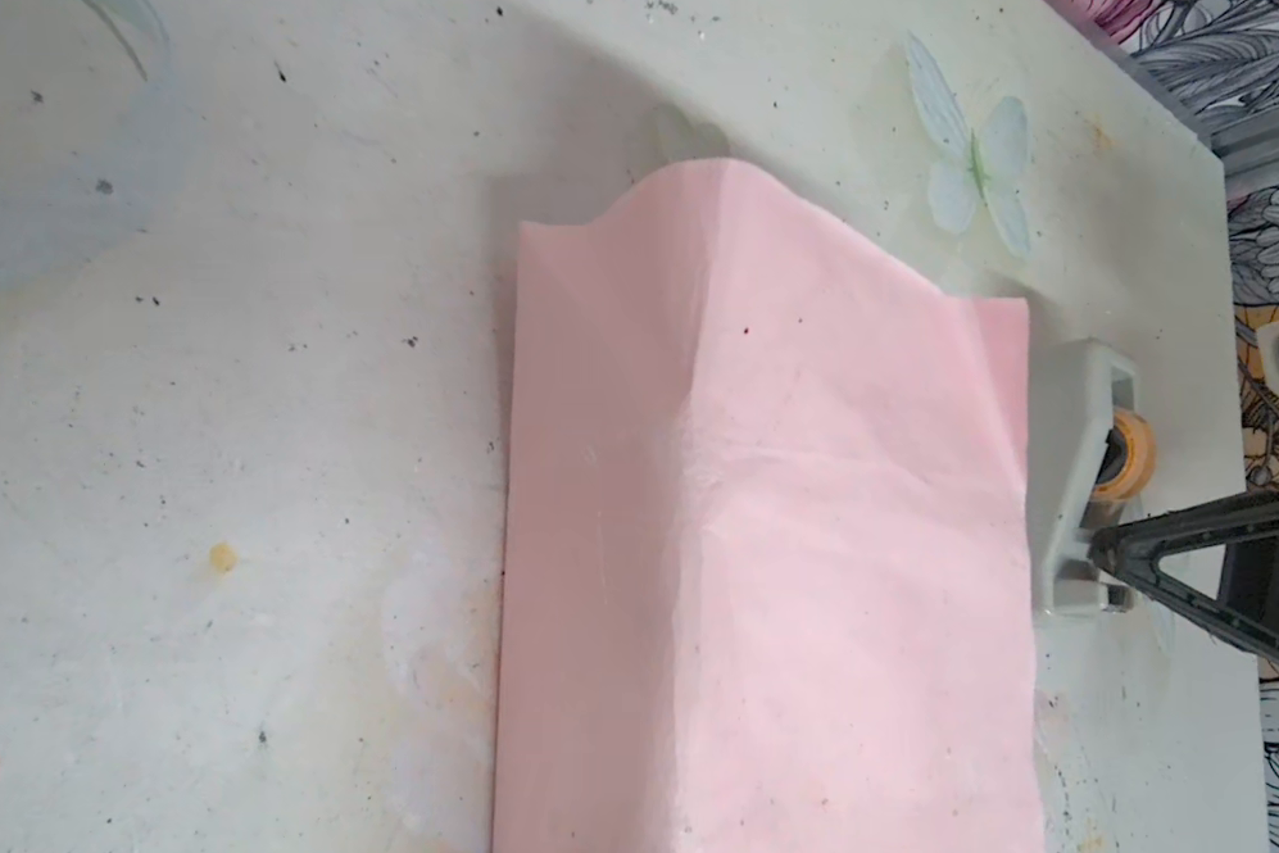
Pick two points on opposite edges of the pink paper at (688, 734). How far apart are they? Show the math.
Actual span ≈ 15.0 cm
Endpoints: (499, 734), (1030, 734)
Span in the image = 1030 − 499 = 531 px
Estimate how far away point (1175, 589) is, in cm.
36.1
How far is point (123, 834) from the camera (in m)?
0.179
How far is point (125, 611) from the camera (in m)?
0.183
